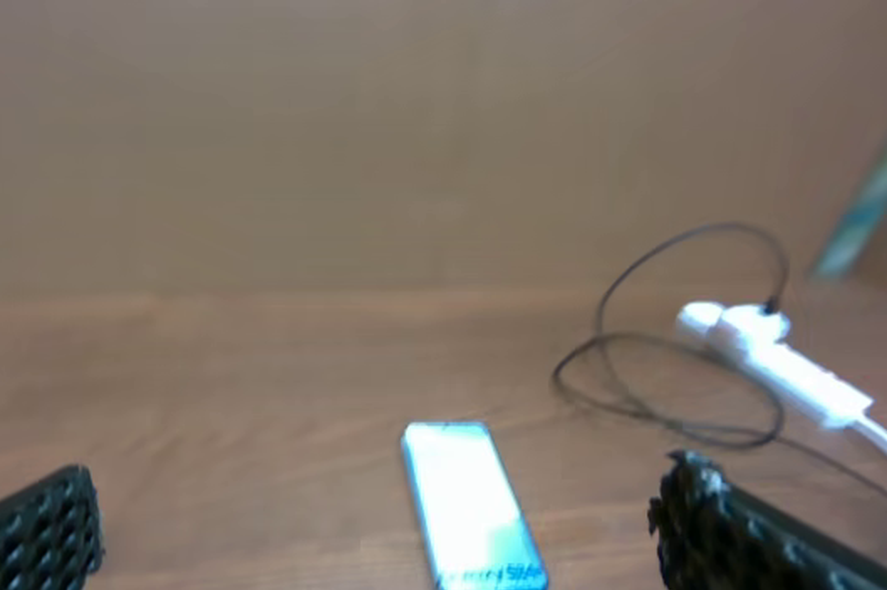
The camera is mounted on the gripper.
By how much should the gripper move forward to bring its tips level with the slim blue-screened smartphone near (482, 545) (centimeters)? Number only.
19.4
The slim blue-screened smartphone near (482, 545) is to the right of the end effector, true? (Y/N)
Y
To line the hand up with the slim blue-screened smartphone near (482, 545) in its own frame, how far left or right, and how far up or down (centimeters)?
right 8.3 / down 24.5
